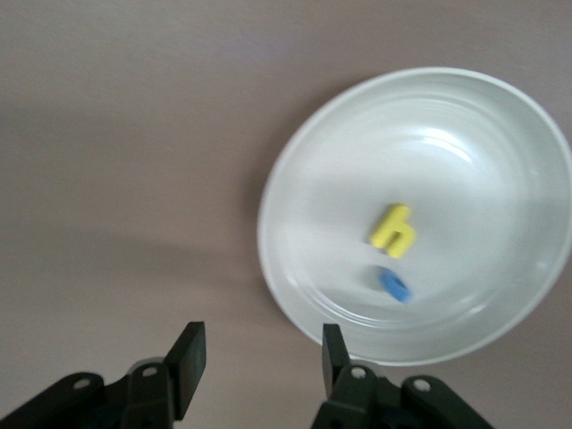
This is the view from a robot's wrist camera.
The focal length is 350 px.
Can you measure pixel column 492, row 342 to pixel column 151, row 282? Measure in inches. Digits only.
10.6
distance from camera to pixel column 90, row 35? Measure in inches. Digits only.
8.0
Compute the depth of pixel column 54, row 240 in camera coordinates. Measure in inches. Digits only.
9.6
